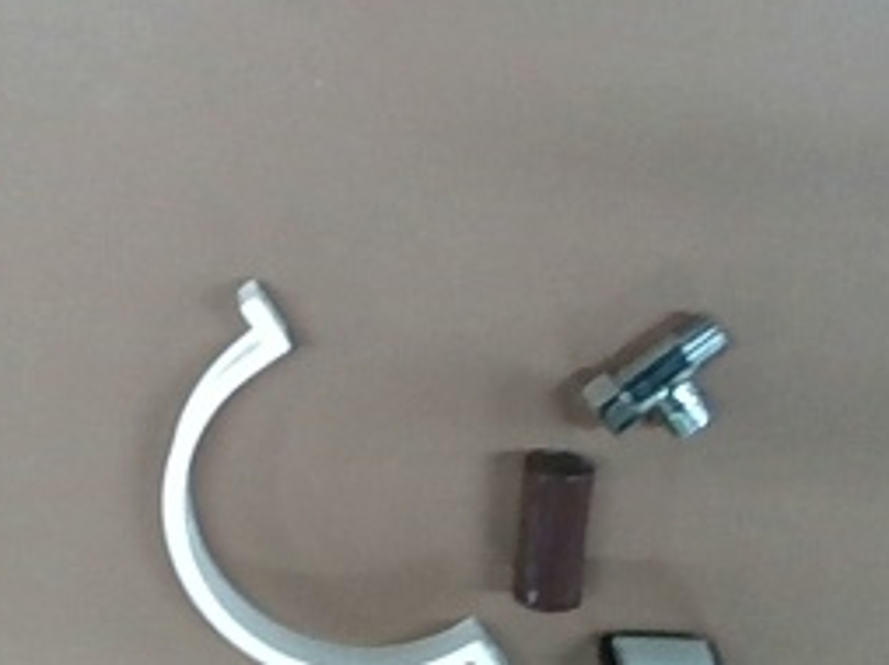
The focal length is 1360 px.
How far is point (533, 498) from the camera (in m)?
0.55
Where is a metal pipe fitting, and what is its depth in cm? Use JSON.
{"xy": [656, 379], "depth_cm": 53.9}
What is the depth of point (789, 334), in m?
0.55
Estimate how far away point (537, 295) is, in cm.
54.6
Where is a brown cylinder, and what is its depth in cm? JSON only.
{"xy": [554, 530], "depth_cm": 54.6}
